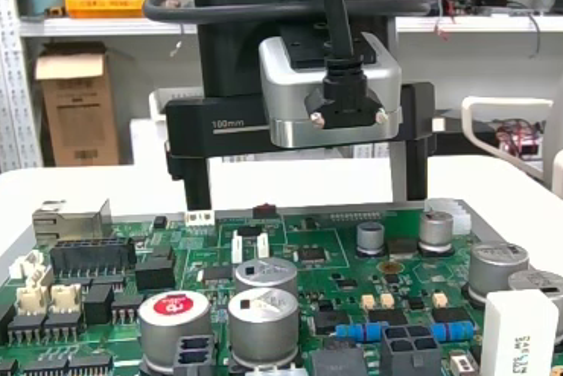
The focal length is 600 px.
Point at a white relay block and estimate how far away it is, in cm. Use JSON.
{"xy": [516, 341], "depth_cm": 14.9}
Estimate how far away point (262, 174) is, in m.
0.81
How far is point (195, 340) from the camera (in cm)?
15.2
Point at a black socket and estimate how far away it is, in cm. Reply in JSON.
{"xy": [343, 364], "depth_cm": 14.7}
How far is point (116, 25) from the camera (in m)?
2.26
